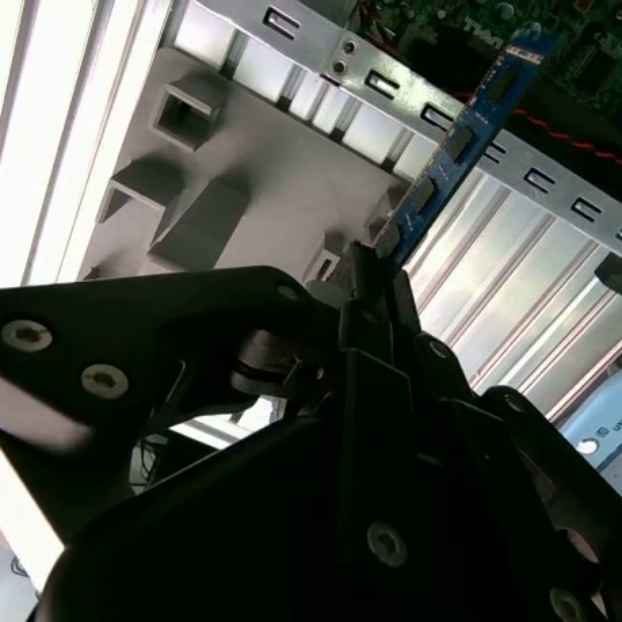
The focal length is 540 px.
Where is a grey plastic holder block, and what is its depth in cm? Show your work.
Position in the image: (189, 107)
Edge pixels: (158, 98), (215, 120)
Apparent size = √((215 − 158)² + (120 − 98)²) = 61 px
Actual size ≈ 3.8 cm
Distance = focal length × actual size / apparent size = 540 × 3.8 / 61 = 33.6 cm
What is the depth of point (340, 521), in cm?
6.6
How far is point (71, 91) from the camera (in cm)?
34.4
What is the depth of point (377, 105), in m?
0.18
